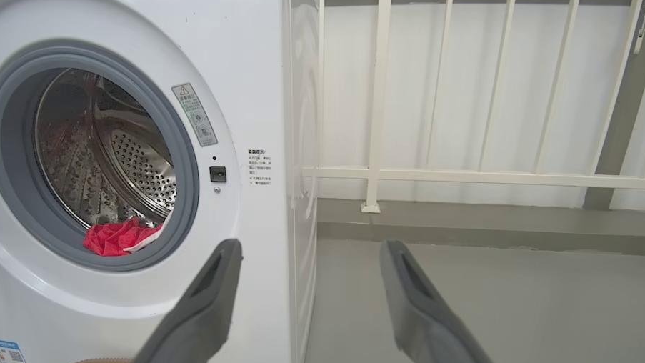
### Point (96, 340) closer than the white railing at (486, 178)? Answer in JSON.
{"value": true}

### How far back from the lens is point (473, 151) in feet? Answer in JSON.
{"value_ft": 4.8}

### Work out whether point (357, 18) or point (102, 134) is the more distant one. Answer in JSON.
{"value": "point (357, 18)"}

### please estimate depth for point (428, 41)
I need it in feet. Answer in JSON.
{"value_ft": 4.5}

